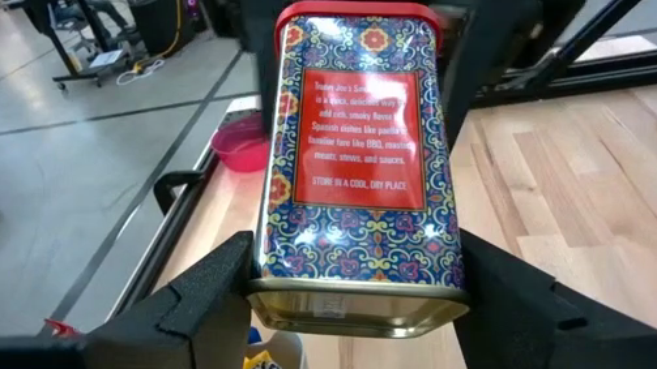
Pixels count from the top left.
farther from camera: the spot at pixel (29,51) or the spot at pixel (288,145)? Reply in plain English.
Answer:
The spot at pixel (29,51) is the farther one.
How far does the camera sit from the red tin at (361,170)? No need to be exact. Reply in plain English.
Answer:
It's roughly 4 in from the lens.
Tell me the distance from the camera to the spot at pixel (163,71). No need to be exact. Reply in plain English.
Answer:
It's roughly 152 in from the lens.
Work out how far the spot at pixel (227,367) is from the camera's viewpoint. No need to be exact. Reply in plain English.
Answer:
I'd estimate 3 in.
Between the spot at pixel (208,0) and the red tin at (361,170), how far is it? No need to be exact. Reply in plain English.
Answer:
I get 7 in.
